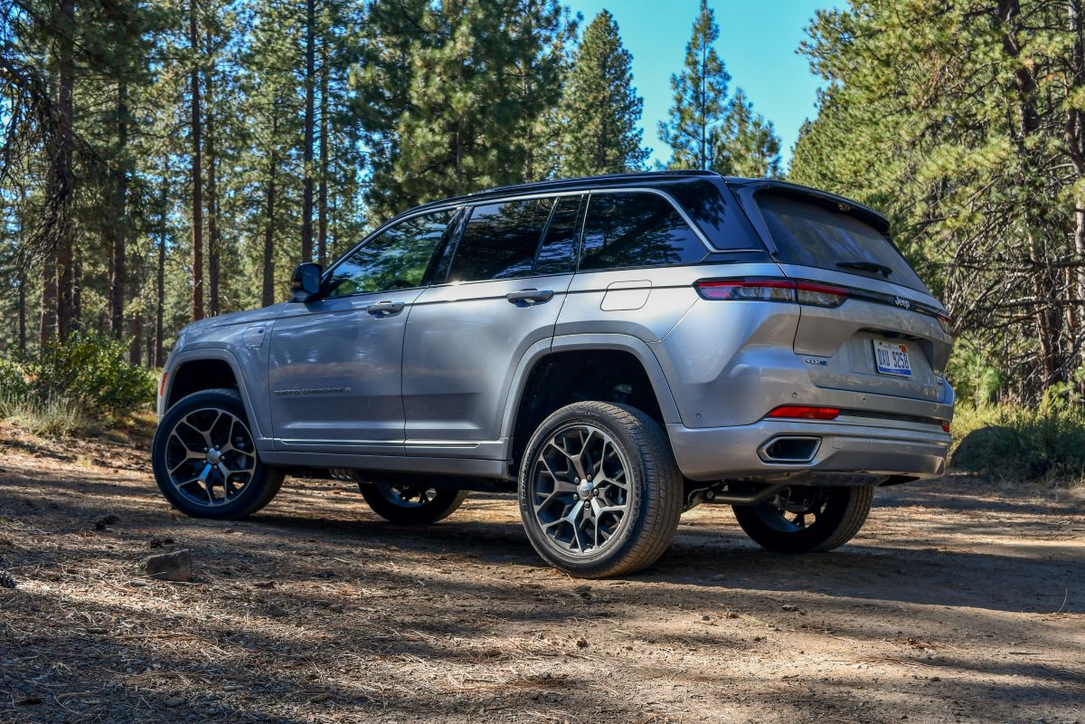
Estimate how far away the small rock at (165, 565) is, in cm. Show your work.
Edges: (144, 565), (191, 565)
Physical size ≈ 19.9 cm
Apparent size = 191 - 144 = 47 px
Focal length ≈ 980 px
Distance = focal length × physical size / apparent size = 980 × 19.9 / 47 = 414.9 cm
